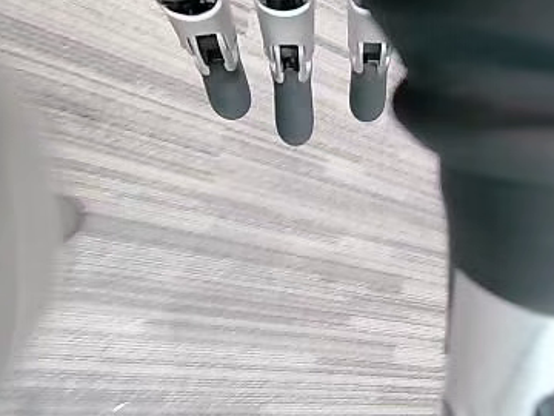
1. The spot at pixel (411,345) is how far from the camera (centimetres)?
Somewhere near 73.7 centimetres.
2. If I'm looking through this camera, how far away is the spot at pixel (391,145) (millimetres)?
Looks like 731 millimetres.
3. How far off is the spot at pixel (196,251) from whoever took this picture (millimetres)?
Approximately 591 millimetres.
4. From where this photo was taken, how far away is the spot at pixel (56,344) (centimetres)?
I'd estimate 52.0 centimetres.
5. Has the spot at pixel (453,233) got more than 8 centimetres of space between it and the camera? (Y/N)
N.
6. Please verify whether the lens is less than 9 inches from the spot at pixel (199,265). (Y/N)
N.
